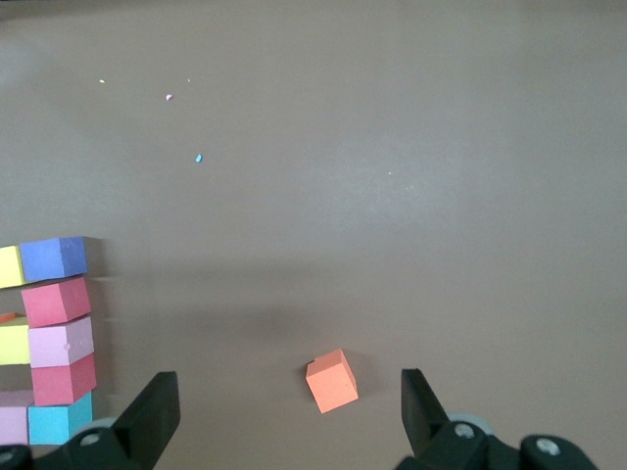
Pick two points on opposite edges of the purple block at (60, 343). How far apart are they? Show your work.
Physical size ~ 6.1 cm
Edge pixels: (57, 326), (65, 365)
Size in the image = sqrt((65 - 57)**2 + (365 - 326)**2) = 40 px
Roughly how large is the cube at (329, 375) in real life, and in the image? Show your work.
Physical size ~ 7.6 cm
Edge pixels: (321, 357), (342, 405)
Size in the image = sqrt((342 - 321)**2 + (405 - 357)**2) = 52 px
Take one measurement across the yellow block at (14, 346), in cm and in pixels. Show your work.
Physical size ~ 6.9 cm
Edge pixels: (13, 319), (15, 364)
Size in the image = sqrt((15 - 13)**2 + (364 - 319)**2) = 45 px
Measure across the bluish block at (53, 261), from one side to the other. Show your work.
Physical size ~ 5.9 cm
Edge pixels: (51, 239), (56, 278)
Size in the image = sqrt((56 - 51)**2 + (278 - 239)**2) = 39 px
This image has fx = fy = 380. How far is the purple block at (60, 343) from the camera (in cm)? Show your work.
Depth = focal length * physical size / size in the image = 380 * 6.1 / 40 = 58.0 cm
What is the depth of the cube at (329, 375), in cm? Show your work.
Depth = focal length * physical size / size in the image = 380 * 7.6 / 52 = 55.5 cm
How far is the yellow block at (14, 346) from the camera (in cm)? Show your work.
Depth = focal length * physical size / size in the image = 380 * 6.9 / 45 = 58.3 cm
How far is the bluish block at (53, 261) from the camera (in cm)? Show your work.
Depth = focal length * physical size / size in the image = 380 * 5.9 / 39 = 57.5 cm
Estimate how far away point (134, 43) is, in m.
0.60
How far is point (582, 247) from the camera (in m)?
0.59
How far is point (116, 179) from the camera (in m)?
0.61
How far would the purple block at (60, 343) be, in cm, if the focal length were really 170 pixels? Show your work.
Depth = focal length * physical size / size in the image = 170 * 6.1 / 40 = 25.9 cm
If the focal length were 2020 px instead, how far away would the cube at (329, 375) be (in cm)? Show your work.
Depth = focal length * physical size / size in the image = 2020 * 7.6 / 52 = 295.2 cm
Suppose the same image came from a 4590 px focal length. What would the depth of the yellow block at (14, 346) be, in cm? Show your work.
Depth = focal length * physical size / size in the image = 4590 * 6.9 / 45 = 703.8 cm
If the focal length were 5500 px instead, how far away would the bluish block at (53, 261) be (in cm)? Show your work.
Depth = focal length * physical size / size in the image = 5500 * 5.9 / 39 = 832.1 cm
